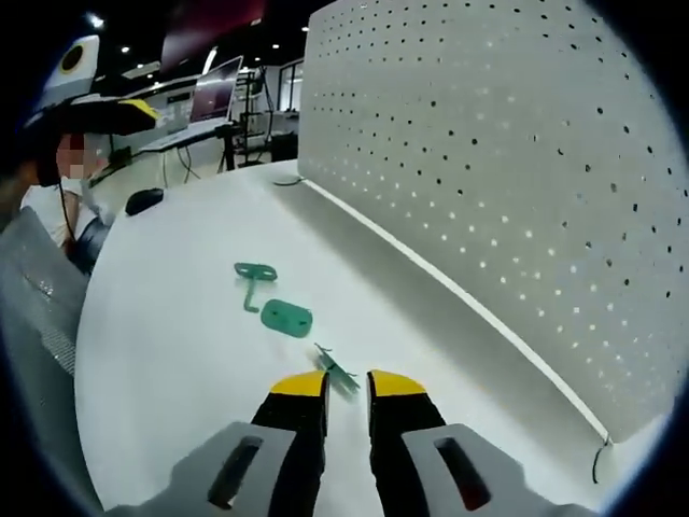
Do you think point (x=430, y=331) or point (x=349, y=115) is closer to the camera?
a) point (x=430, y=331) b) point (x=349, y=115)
a
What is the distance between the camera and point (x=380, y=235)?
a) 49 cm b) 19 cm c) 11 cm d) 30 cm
d
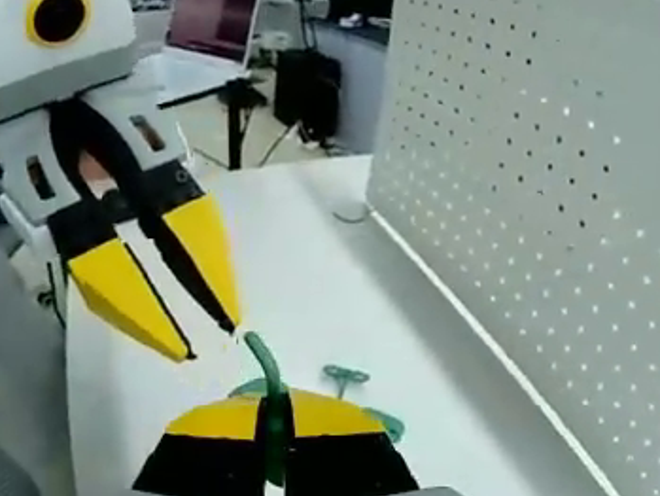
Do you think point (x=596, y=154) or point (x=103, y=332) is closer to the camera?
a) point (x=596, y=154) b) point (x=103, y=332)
a
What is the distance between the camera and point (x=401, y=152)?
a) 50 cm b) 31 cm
a
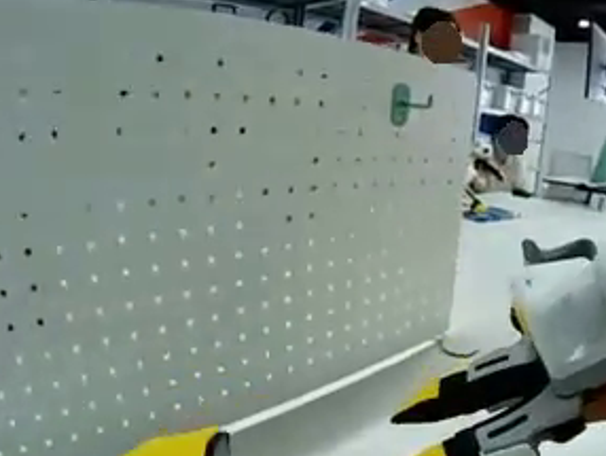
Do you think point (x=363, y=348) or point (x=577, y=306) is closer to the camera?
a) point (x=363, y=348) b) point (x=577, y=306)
b
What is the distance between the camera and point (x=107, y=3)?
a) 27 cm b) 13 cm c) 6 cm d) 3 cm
a
